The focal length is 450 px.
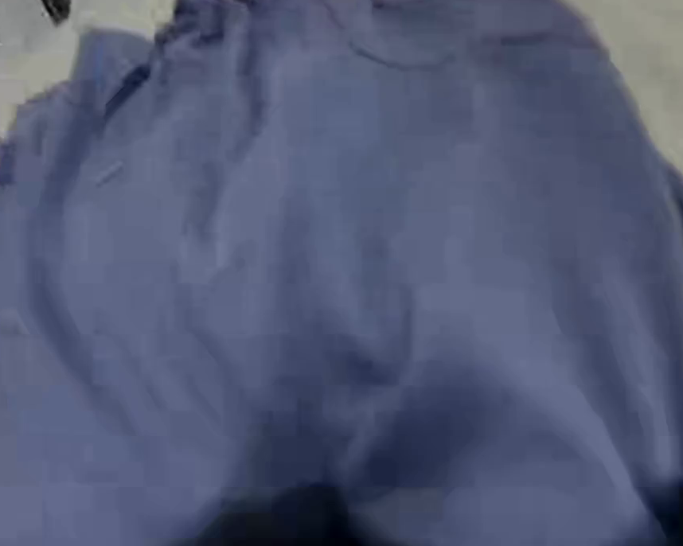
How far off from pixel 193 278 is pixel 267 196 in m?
0.052

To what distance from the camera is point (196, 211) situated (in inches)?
9.01

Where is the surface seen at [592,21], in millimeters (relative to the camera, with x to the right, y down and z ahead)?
(111, -126, 174)

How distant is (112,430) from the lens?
7.84 inches

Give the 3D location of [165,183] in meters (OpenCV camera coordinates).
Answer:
(-0.100, -0.048, 0.244)

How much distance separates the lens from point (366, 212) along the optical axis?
0.190 meters

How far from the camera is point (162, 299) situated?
22.1 centimetres

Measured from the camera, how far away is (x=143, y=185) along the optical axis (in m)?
0.251

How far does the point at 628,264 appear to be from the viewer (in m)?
0.135

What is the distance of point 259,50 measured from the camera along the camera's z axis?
261mm

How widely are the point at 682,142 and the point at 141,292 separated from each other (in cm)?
25.3

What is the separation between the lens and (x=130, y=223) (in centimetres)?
24.5

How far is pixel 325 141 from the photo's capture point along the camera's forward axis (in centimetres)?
21.3

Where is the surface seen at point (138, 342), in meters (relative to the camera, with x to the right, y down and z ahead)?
(-0.103, 0.033, 0.218)
